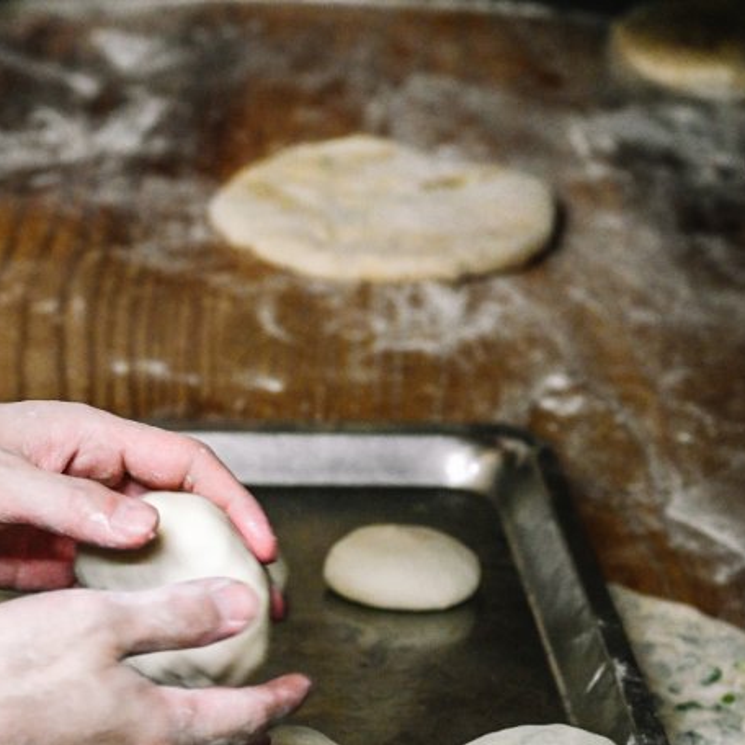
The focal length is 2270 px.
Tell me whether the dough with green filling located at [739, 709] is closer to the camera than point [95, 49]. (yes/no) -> Yes.
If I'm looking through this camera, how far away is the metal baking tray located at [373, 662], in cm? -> Approx. 106.4 cm.
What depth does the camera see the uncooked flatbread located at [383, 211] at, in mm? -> Approx. 1498 mm.
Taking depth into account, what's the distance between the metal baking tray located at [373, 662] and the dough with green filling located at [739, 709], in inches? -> Approx. 6.8 in.
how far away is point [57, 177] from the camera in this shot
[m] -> Approx. 1.573 m.
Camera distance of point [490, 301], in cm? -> Approx. 141.8 cm.
